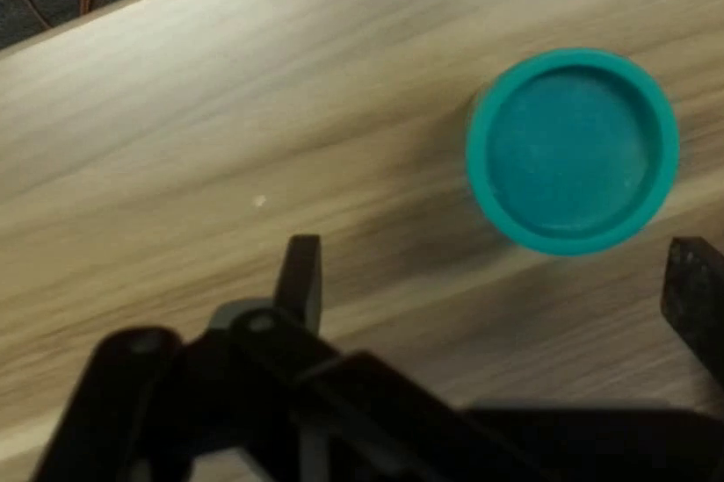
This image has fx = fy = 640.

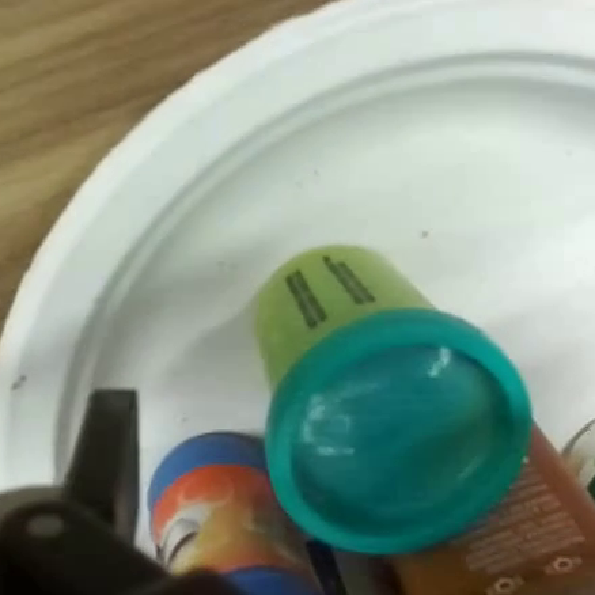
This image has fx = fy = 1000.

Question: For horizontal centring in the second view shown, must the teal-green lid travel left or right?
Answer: Left

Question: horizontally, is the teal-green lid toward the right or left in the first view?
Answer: Right

